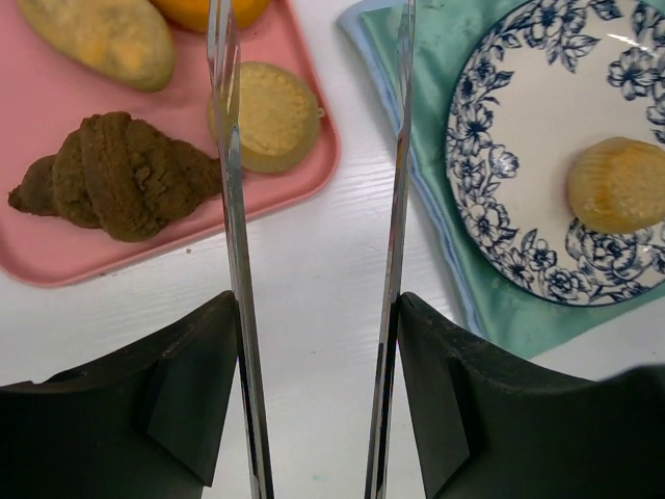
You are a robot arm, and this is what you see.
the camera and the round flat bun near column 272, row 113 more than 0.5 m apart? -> No.
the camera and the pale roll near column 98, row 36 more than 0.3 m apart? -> No.
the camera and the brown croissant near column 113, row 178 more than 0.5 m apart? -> No.
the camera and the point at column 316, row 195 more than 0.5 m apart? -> No.
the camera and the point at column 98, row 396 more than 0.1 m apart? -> No.
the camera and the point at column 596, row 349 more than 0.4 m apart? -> No.
